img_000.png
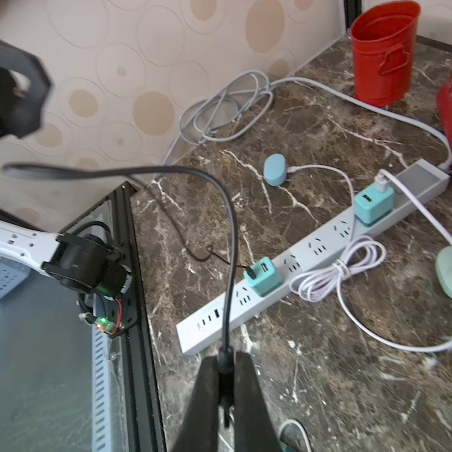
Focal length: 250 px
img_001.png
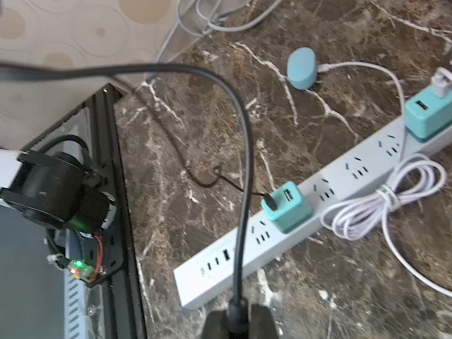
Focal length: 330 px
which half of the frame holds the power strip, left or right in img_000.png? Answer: right
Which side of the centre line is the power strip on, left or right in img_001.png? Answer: right
